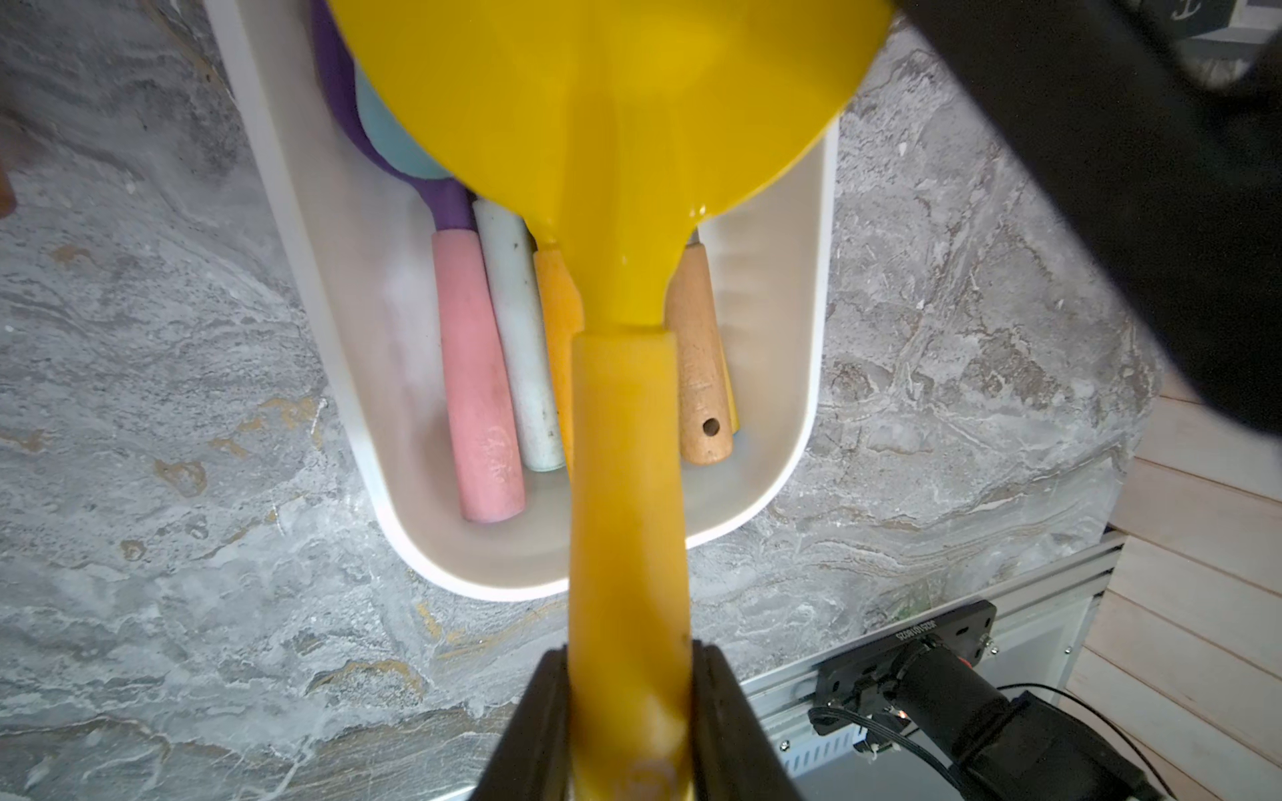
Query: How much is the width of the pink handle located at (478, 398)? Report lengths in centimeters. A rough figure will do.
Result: 2 centimeters
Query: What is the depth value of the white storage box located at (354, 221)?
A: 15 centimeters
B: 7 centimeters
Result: A
